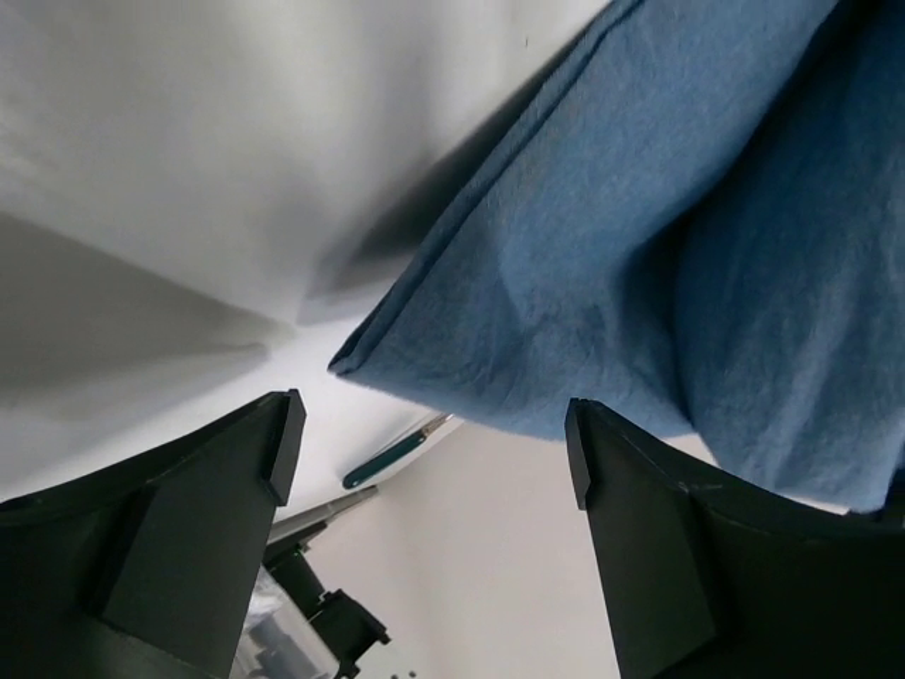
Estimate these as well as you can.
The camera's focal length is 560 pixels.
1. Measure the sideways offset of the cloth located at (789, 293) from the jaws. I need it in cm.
11.3 centimetres right, more or less.
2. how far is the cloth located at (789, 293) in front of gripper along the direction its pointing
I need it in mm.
That'd be 43 millimetres.
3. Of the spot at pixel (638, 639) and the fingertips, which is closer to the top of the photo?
The fingertips are closer to the top edge than the spot at pixel (638, 639).
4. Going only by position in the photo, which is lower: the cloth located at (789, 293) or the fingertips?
In the photo, the fingertips appear lower than the cloth located at (789, 293).
